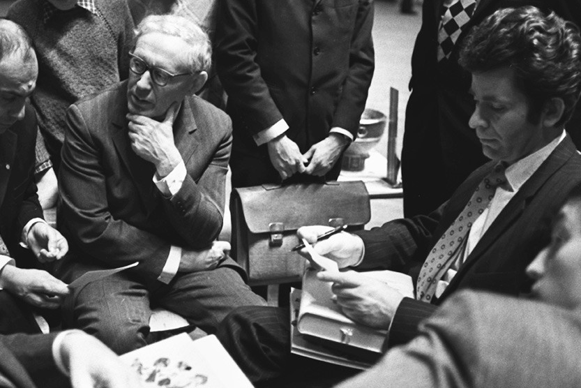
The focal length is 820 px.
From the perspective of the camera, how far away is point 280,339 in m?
2.31

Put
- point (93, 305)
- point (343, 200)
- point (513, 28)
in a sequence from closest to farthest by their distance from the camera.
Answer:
point (513, 28)
point (93, 305)
point (343, 200)

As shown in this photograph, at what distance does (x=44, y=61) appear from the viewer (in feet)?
9.79

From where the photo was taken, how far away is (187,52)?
2585mm

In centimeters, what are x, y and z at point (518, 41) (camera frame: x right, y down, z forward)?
(57, -38, 209)

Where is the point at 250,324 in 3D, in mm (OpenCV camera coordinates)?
(-116, 372, 2355)

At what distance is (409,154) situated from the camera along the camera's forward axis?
360cm

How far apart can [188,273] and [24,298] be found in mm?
556

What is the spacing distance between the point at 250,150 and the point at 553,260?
2200 millimetres

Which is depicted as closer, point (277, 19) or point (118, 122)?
point (118, 122)

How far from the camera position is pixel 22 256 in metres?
2.65

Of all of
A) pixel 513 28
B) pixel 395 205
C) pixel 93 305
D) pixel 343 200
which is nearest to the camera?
pixel 513 28

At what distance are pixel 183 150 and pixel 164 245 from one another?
320mm

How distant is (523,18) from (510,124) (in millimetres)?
270

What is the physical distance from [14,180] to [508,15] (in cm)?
156

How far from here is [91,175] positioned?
2617 millimetres

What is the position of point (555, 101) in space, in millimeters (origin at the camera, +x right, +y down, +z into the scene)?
(665, -233, 2099)

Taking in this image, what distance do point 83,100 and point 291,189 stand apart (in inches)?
32.1

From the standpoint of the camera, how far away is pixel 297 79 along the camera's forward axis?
331 cm

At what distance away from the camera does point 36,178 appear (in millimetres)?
2967

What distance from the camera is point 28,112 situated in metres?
2.65

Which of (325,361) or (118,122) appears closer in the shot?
(325,361)

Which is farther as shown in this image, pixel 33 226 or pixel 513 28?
pixel 33 226
